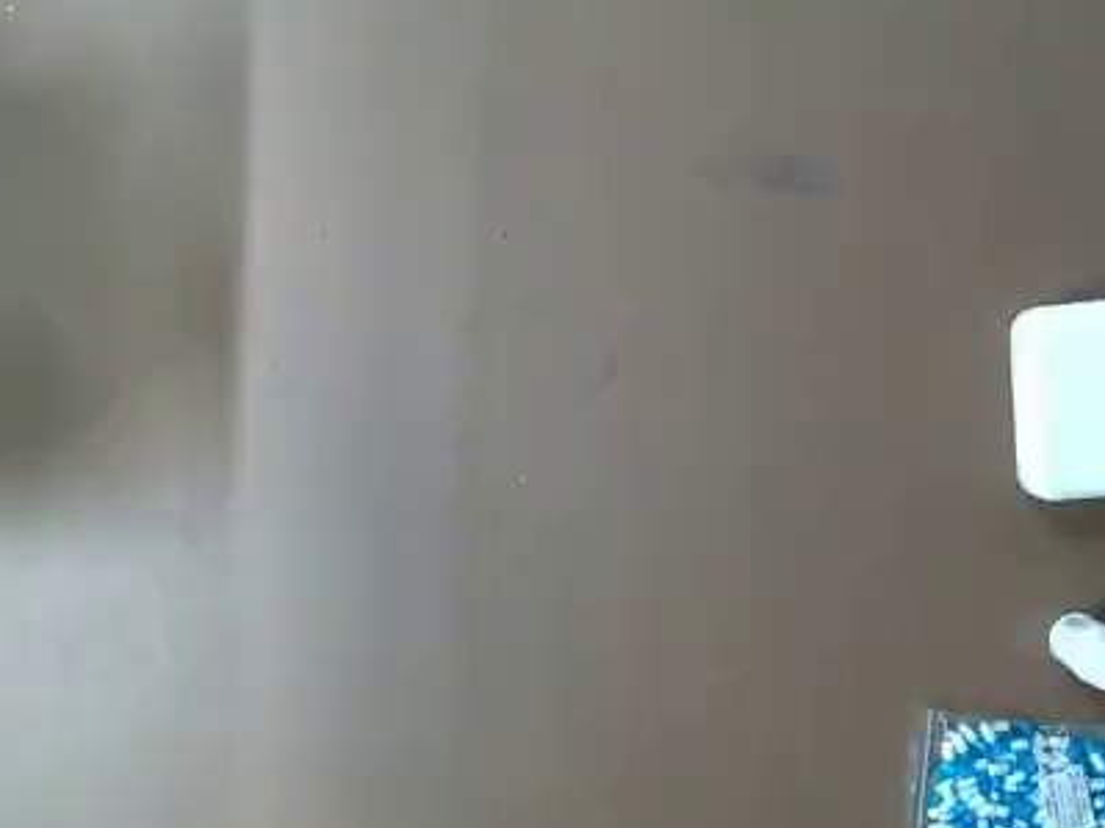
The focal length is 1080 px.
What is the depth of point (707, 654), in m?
0.65
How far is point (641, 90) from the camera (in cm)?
59.7
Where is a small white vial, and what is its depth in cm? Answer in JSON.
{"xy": [1098, 652], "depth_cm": 59.6}
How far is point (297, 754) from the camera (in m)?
0.66
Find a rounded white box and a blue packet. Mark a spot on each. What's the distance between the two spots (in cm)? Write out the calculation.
Rounded white box: pixel (1086, 402), depth: about 59.0 cm
Blue packet: pixel (1034, 787), depth: about 64.7 cm
Gap across the image: about 22.7 cm
Depth gap = 64.7 - 59.0 = 5.7 cm
Distance = sqrt(gap across the image^2 + depth gap^2) = sqrt(22.7^2 + 5.7^2) = 23.4 cm
